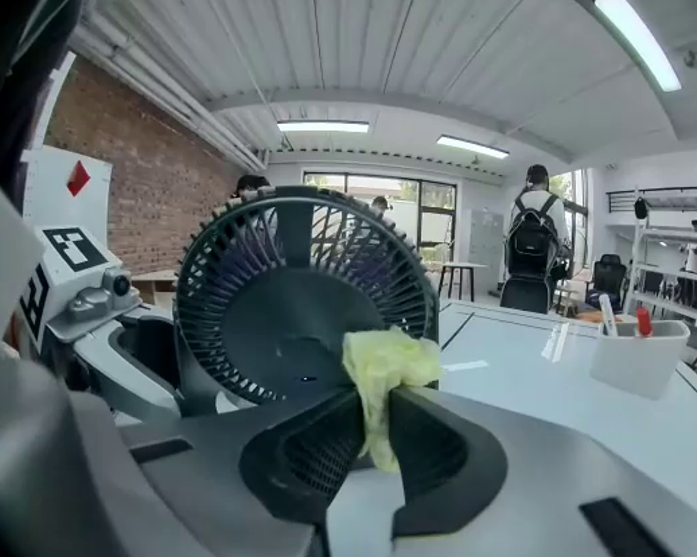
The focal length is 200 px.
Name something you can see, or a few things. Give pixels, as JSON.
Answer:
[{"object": "bunched cloth", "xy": [384, 373]}, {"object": "white tub", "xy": [639, 353]}]

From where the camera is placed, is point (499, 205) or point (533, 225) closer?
point (533, 225)

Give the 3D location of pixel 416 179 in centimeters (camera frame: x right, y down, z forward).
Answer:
(142.6, -216.8, 399.7)

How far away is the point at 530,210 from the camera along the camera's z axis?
0.94 m

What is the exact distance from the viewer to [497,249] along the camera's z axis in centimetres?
375.2

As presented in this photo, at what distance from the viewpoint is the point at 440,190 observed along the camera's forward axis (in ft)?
13.04

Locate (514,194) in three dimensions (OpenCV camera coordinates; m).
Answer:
(3.694, -1.966, 3.506)

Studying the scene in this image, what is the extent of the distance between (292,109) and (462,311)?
3335 mm

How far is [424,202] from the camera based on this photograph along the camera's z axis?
159.79 inches

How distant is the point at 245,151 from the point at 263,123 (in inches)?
20.91

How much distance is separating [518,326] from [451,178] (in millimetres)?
4627

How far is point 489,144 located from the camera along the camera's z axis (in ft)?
8.57

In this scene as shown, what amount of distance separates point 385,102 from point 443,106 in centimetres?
76.1

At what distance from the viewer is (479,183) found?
3791 mm

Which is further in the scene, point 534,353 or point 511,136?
point 511,136

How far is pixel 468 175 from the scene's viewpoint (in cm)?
376.6

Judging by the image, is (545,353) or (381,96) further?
(381,96)

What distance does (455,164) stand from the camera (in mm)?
3739
